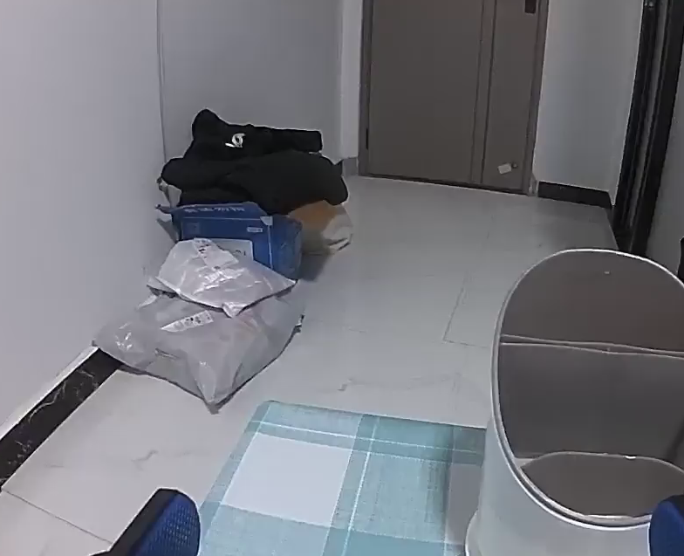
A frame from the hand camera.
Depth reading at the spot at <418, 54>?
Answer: 94.5 in
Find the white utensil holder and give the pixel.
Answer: <561, 523>
